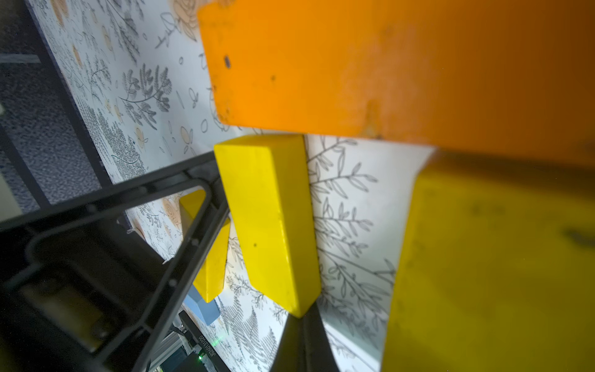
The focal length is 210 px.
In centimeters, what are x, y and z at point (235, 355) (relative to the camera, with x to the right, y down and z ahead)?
(-7.3, 17.6, 23.4)

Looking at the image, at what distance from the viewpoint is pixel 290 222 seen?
0.07m

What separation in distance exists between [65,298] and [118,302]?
0.01 m

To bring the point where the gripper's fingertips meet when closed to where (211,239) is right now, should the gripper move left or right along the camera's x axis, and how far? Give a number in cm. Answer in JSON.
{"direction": "left", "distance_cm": 3.7}

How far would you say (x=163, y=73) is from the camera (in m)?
0.11

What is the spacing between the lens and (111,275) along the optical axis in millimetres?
74

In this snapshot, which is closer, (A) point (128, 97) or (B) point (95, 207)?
(B) point (95, 207)

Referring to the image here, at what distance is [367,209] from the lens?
0.06m

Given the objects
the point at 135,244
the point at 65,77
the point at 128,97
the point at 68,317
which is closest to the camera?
the point at 68,317

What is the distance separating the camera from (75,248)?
71 millimetres

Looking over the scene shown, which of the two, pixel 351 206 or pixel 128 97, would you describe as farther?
pixel 128 97

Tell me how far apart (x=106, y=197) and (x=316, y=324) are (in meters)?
0.09

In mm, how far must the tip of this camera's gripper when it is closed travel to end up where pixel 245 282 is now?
58

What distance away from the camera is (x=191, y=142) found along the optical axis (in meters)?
0.12

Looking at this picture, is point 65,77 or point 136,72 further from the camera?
point 65,77

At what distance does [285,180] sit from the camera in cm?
6.1

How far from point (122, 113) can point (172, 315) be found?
185 millimetres

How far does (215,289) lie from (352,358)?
0.11 meters

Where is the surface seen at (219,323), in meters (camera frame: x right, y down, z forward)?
(-0.089, 0.140, 0.230)

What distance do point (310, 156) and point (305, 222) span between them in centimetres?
2.1

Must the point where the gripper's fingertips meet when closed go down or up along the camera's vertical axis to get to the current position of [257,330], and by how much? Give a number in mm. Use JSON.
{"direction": "down", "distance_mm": 51}

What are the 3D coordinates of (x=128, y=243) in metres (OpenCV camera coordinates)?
(-0.070, 0.021, 0.085)

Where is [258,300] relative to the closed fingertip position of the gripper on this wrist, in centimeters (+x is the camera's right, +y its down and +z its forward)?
(-2.7, 1.8, 4.1)

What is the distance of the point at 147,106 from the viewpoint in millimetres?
141

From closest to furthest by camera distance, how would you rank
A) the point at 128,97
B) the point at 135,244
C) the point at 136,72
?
the point at 135,244
the point at 136,72
the point at 128,97

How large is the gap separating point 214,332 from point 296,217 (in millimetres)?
279

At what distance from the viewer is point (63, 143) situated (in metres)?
0.37
